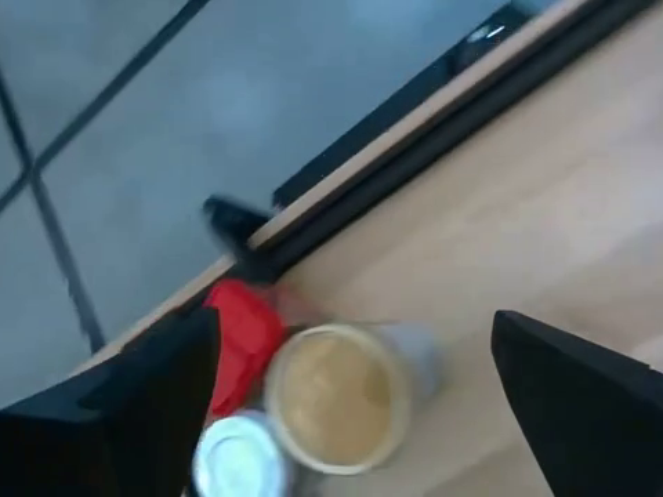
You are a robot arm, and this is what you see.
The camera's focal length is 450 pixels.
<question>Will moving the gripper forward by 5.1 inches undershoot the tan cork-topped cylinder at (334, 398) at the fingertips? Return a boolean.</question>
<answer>False</answer>
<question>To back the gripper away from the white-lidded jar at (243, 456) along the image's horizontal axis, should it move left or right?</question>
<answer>Right</answer>
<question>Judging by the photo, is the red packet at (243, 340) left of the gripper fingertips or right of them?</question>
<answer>Left</answer>
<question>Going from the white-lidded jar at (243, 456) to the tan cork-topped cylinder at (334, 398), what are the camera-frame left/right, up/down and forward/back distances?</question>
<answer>Right by 1.5 inches / up by 1.1 inches / back by 0.5 inches</answer>
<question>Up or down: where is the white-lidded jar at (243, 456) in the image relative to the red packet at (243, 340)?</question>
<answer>Down</answer>
